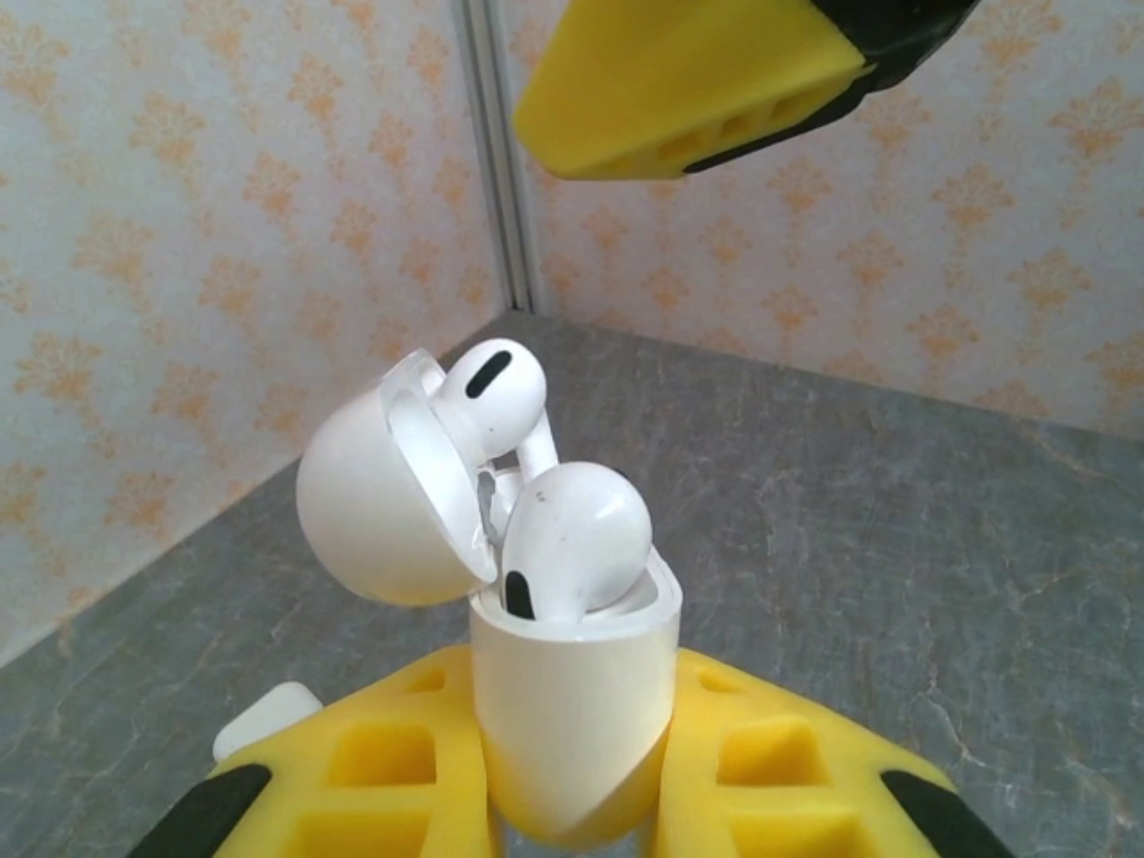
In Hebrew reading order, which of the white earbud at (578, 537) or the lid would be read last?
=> the lid
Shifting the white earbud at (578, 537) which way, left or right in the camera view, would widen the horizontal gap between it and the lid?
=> right
